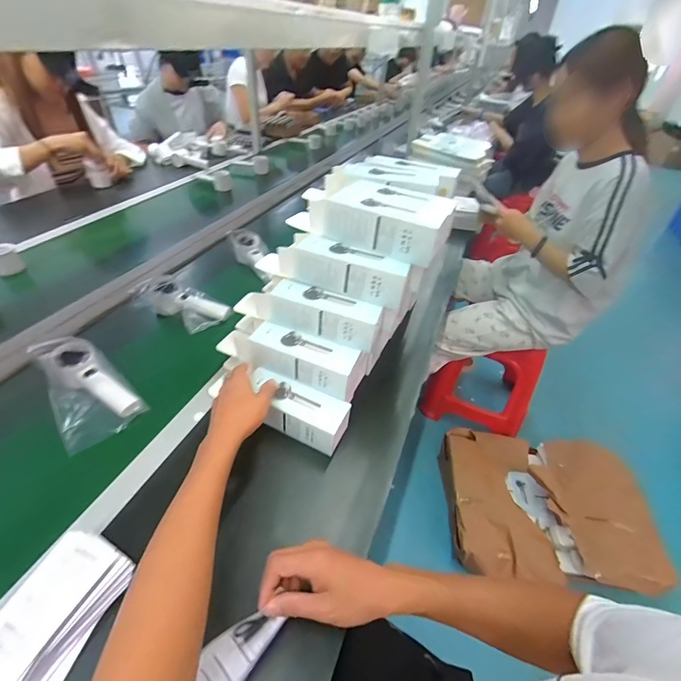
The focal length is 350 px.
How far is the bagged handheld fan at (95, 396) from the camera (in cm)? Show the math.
Opposite edges: (58, 338), (98, 443)
Actual size ≈ 17.8 cm
Size in pixels = √((98 − 58)² + (443 − 338)²) = 112 px
Distance = focal length × actual size / size in pixels = 350 × 17.8 / 112 = 55.6 cm
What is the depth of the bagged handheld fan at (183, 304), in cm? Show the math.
Opposite edges: (141, 283), (218, 324)
Actual size ≈ 18.1 cm
Size in pixels = √((218 − 141)² + (324 − 283)²) = 87 px
Distance = focal length × actual size / size in pixels = 350 × 18.1 / 87 = 72.8 cm
